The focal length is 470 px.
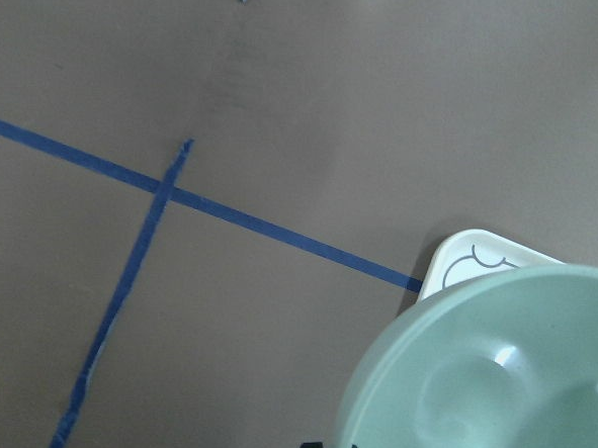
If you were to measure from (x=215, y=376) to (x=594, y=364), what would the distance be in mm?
235

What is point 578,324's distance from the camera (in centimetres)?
19.0

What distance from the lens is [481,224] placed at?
375 millimetres

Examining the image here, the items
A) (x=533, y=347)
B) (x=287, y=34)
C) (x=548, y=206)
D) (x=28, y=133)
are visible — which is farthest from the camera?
(x=548, y=206)

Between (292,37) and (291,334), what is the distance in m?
0.22

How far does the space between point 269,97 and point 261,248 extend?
0.11 metres

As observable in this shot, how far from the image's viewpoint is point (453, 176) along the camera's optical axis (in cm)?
36.9

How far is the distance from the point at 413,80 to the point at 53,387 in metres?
0.34

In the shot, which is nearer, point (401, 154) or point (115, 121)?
point (115, 121)

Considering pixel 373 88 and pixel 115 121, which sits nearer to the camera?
pixel 115 121

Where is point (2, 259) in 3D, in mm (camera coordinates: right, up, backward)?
(-194, -23, -306)

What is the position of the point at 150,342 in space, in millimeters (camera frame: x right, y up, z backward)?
(-103, -82, -326)

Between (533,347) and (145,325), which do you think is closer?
(533,347)

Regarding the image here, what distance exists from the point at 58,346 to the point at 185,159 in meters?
0.15

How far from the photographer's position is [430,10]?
0.36m

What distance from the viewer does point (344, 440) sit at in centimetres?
16.2

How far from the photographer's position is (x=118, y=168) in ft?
1.05

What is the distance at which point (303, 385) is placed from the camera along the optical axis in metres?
0.35

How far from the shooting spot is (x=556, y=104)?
1.269 feet

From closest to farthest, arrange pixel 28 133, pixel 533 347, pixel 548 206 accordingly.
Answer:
1. pixel 533 347
2. pixel 28 133
3. pixel 548 206

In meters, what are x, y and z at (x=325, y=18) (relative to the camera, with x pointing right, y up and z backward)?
(0.020, 0.152, -0.348)

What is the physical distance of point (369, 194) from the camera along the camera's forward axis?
0.36 meters

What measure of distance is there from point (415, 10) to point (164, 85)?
19.9cm
